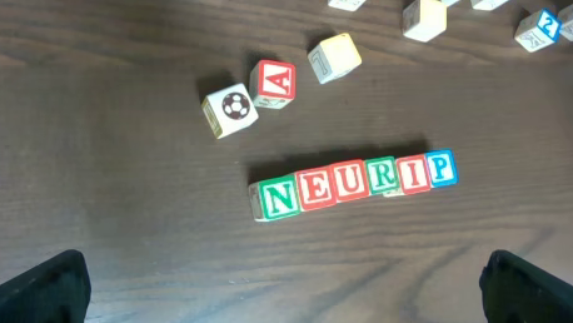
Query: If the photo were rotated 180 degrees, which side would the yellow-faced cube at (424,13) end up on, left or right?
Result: Left
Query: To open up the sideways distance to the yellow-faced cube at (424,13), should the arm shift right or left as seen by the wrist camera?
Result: Left
